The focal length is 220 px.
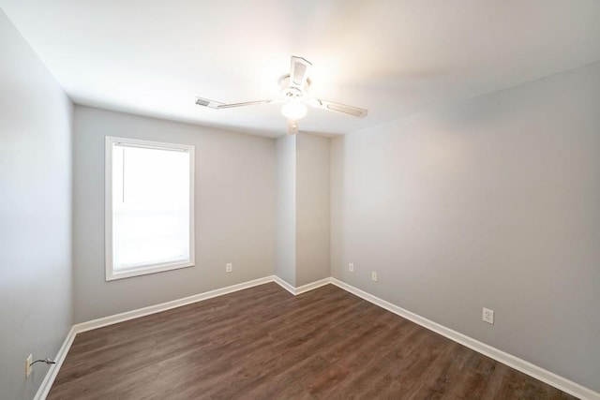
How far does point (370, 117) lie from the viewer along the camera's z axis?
8.86 feet

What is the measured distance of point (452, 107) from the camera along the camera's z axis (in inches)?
89.8

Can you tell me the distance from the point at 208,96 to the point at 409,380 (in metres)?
3.02

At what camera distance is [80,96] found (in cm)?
212

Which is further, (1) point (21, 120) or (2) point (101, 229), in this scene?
(2) point (101, 229)

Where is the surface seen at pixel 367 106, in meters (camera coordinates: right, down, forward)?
(0.71, -0.99, 2.35)

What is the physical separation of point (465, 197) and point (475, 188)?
0.12 metres

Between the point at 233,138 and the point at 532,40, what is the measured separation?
123 inches

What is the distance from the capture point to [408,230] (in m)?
2.67

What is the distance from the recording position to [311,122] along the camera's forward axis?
9.44 ft

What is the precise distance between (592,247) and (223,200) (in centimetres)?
366

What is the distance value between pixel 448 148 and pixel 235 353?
2933 millimetres

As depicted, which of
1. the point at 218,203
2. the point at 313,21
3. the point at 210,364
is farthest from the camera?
the point at 218,203

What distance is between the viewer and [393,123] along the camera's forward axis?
9.21 feet

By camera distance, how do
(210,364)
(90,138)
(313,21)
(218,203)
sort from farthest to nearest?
(218,203)
(90,138)
(210,364)
(313,21)

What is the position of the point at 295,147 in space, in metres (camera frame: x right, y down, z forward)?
(-0.06, -0.78, 3.27)

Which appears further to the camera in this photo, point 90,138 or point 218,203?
point 218,203

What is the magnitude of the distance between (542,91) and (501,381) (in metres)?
2.34

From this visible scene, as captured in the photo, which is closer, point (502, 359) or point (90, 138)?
point (502, 359)

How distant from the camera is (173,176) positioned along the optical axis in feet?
9.52

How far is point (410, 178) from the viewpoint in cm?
264

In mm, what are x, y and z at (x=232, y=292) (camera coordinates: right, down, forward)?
(-1007, 1375, 3275)

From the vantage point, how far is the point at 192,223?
9.87ft
